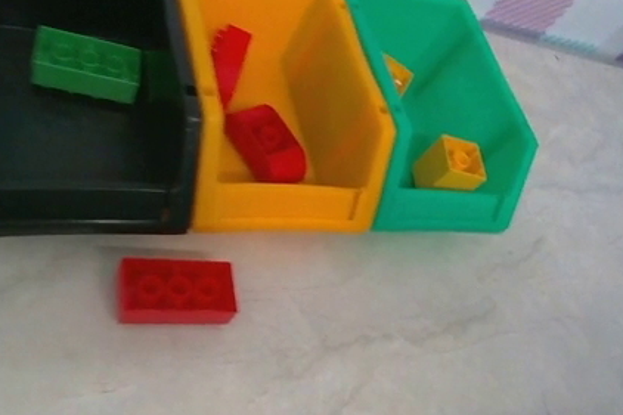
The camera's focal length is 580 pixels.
Please say whether the green bin at x=440, y=213 appears left or right of the black bin at x=65, y=198 in the photo.
Right.

Which direction, right or left, would a robot push the red eight-stud brick at x=177, y=288 to get it to the green bin at x=440, y=213?
Right.

Left or right: which way does the green brick at x=86, y=62 travel to reach the green bin at x=440, y=213 in this shot?
Right.

Which direction on screen, down or up, brings the red eight-stud brick at x=177, y=288 to the orange bin at x=278, y=213?
Up.

The orange bin at x=278, y=213 is fixed in place; which horizontal direction should the red eight-stud brick at x=177, y=288 be shifted to reach it?
Right.

Would a 0.06 meters gap between the fingers be wide enough for the green brick at x=86, y=62? True or false?
True.

Is the red eight-stud brick at x=177, y=288 narrow enough to go between the gripper's fingers at their full opening of 0.079 meters? True or false?
True.

